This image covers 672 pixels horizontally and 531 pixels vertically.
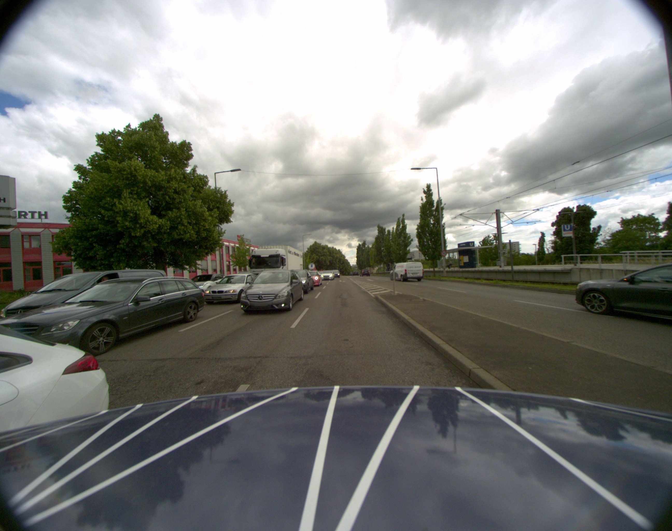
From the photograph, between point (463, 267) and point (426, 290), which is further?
point (463, 267)

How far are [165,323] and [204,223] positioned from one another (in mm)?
10579

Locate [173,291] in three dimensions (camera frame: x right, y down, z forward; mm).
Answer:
(-4784, 673, 6899)

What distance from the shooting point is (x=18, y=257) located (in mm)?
24178

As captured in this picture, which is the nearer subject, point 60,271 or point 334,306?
point 334,306

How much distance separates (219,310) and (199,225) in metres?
7.42

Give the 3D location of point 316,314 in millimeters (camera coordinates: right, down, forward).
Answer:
(-752, 1669, 8466)

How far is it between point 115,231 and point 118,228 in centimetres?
156

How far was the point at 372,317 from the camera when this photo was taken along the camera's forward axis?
768 centimetres

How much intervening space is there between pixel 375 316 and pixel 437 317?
1.90 meters

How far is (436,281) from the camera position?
22052 mm

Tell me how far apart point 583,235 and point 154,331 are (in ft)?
192

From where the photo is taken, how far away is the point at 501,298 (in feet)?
34.8

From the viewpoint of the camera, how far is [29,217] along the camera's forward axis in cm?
2525

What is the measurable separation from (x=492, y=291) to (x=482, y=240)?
1573 inches

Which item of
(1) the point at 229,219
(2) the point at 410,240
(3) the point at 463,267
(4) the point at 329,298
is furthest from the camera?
(2) the point at 410,240

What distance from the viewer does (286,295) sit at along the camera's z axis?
8.41m

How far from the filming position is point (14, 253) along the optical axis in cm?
2406

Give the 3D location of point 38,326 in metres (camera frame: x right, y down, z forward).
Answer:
(-5.32, 1.03, 4.20)

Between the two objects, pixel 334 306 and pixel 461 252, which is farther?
pixel 461 252

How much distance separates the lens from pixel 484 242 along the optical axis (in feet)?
155

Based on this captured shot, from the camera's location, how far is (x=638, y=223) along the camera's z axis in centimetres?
5284

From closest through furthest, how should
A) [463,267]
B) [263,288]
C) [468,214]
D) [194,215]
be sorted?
[263,288] < [194,215] < [468,214] < [463,267]
